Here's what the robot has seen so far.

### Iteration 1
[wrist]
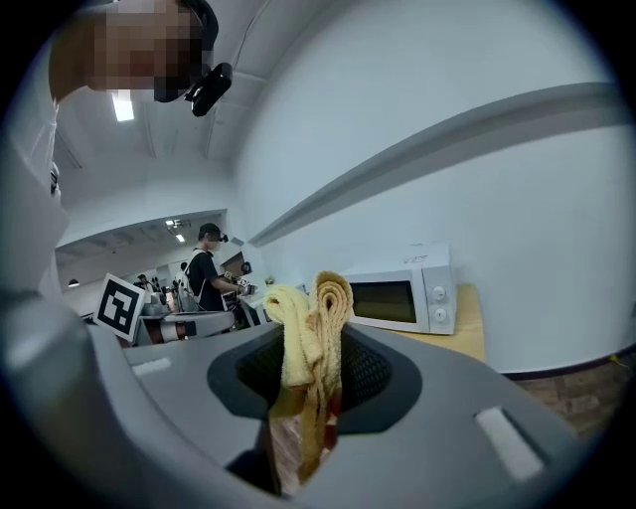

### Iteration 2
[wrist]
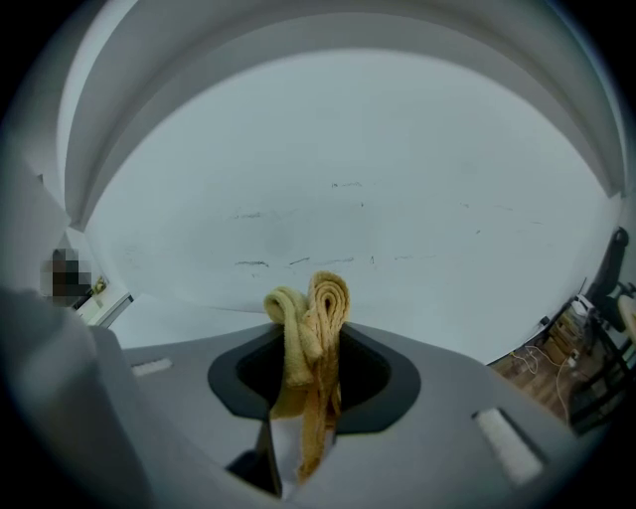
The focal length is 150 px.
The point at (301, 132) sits 18.3 centimetres from the camera.
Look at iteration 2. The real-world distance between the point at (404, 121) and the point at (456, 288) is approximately 34.4 centimetres.
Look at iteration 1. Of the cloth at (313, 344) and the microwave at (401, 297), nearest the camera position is the cloth.
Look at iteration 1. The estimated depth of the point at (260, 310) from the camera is 130.1 centimetres.
